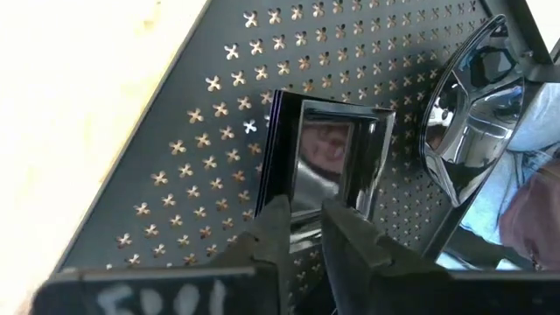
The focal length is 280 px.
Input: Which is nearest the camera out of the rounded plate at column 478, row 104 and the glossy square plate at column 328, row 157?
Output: the glossy square plate
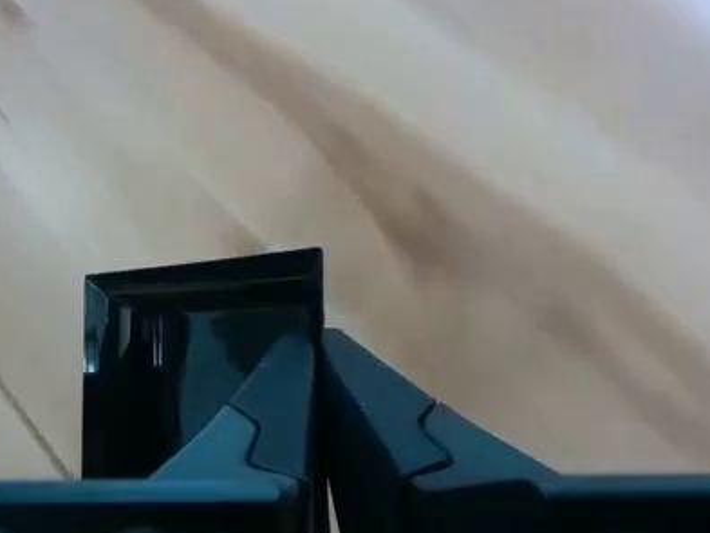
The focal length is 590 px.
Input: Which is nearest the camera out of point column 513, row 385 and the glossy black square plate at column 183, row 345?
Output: the glossy black square plate at column 183, row 345
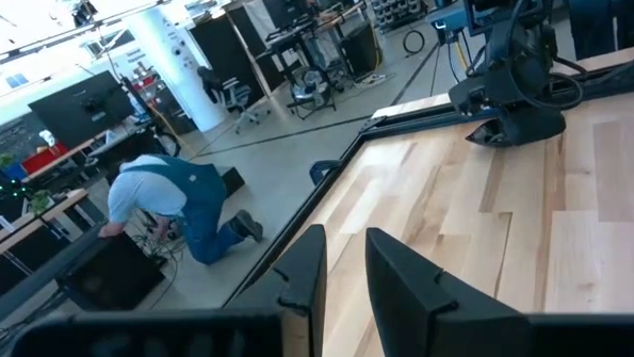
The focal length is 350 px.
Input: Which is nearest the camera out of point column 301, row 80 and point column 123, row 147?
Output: point column 123, row 147
